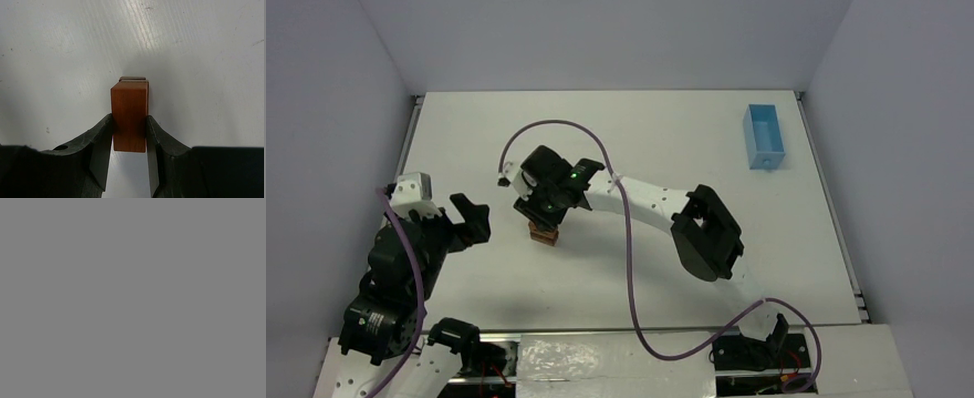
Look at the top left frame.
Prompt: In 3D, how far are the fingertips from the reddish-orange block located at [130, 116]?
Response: 12 millimetres.

